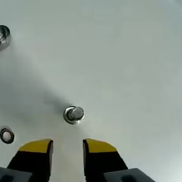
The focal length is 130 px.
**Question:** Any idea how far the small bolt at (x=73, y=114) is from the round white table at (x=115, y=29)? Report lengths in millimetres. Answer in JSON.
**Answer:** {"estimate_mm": 141}

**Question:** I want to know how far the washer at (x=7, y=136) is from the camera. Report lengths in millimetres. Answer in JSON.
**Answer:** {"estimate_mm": 121}

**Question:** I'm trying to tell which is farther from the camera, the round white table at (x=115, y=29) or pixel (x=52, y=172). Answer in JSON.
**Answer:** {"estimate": "round white table at (x=115, y=29)"}

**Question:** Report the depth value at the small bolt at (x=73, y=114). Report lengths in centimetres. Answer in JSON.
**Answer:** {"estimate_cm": 13.6}

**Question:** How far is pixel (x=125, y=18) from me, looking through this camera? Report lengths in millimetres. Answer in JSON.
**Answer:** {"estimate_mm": 194}

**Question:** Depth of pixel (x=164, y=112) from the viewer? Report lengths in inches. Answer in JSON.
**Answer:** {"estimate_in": 6.8}

